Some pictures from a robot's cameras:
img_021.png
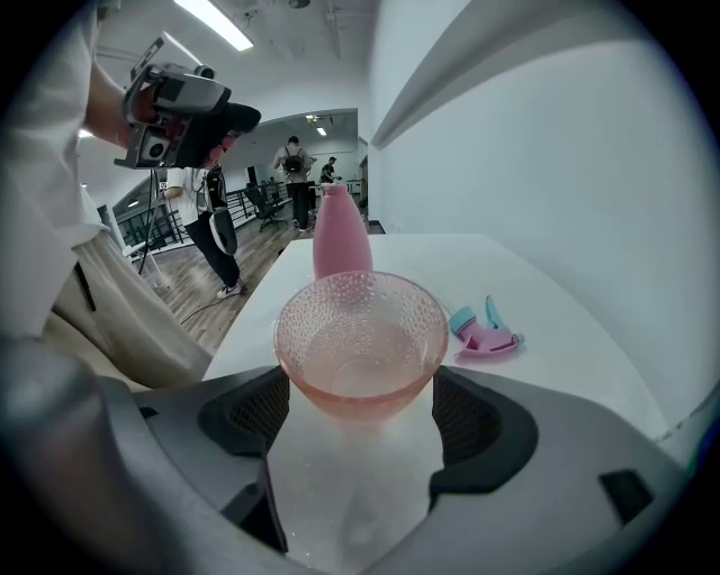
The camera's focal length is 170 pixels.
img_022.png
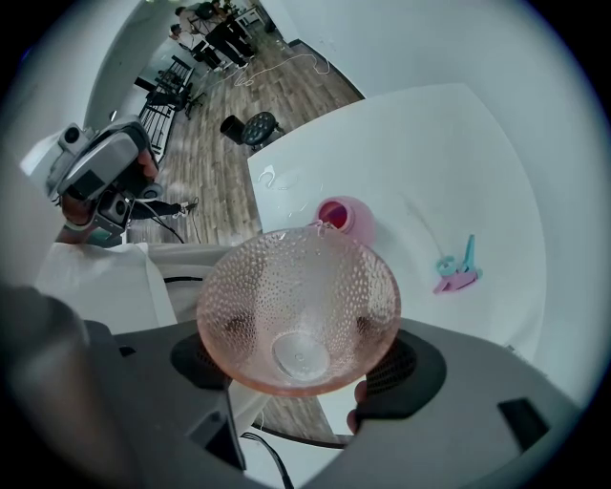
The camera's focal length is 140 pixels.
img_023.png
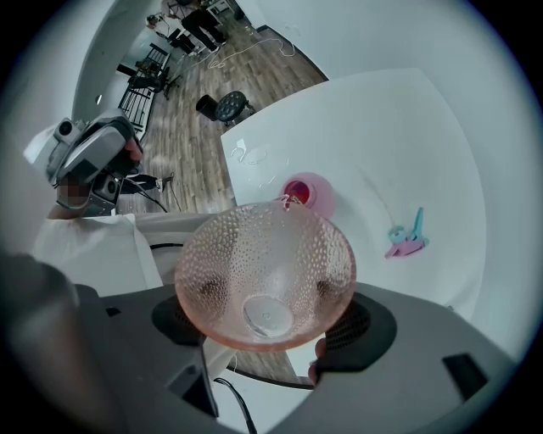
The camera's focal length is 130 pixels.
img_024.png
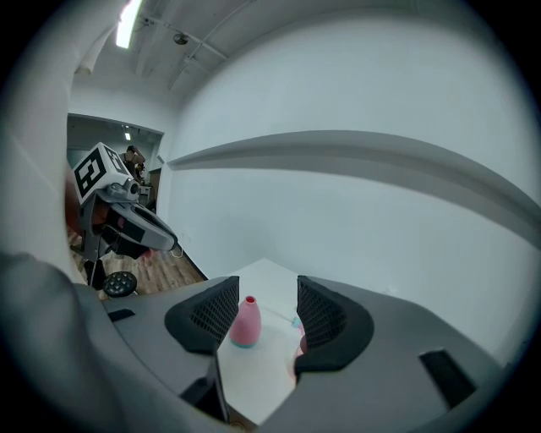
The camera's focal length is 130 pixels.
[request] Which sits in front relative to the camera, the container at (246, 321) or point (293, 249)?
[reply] the container at (246, 321)
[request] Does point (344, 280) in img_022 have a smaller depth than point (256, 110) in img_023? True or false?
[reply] true
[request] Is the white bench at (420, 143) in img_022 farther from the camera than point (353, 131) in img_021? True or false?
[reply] false
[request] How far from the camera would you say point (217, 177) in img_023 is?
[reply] ~1344 mm
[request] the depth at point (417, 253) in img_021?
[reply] ~369 mm
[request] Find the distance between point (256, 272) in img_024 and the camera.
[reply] ~616 mm
